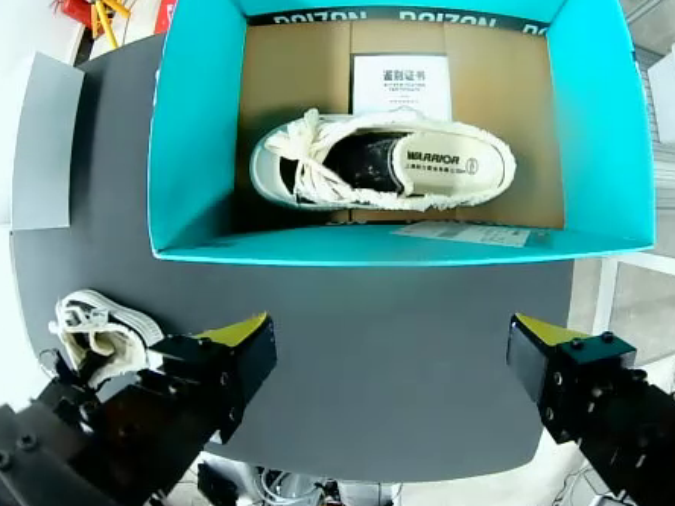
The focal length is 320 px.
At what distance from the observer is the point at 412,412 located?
1.229 ft

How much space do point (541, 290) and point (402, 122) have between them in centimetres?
25.8

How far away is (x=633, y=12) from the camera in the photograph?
562 millimetres

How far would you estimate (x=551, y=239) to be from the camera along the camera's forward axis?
23.2 cm

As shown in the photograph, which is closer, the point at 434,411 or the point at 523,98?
the point at 523,98

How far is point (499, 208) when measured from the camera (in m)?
0.316

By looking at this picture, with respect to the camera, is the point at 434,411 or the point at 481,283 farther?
the point at 434,411

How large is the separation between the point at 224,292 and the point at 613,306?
1131mm

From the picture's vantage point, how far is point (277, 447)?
420 mm

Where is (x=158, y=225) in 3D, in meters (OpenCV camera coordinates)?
(-0.144, -0.017, 0.228)

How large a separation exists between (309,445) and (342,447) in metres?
0.049

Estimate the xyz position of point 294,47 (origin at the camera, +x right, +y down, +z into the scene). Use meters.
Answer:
(-0.063, -0.243, 0.329)

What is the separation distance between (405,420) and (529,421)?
0.182 metres

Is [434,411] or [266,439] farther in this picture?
[266,439]

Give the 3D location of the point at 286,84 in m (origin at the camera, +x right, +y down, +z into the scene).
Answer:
(-0.067, -0.194, 0.338)

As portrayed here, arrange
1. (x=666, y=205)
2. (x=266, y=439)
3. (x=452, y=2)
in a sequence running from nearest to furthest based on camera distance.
(x=452, y=2) → (x=266, y=439) → (x=666, y=205)

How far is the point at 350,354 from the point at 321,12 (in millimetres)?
407

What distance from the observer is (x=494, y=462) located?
0.372 metres

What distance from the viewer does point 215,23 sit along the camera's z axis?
257 millimetres

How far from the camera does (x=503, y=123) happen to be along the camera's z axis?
0.300 meters

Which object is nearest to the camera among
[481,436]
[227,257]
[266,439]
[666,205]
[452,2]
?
[227,257]

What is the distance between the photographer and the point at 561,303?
12.62 inches

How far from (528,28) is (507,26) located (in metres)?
0.028
